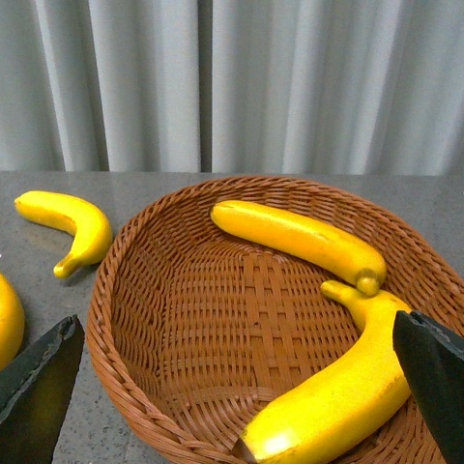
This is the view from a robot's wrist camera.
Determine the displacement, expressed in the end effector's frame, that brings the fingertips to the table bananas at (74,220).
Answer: left 139 millimetres, down 124 millimetres, forward 292 millimetres
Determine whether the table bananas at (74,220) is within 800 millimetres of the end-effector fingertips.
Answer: yes
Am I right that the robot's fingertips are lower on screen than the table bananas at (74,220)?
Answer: yes
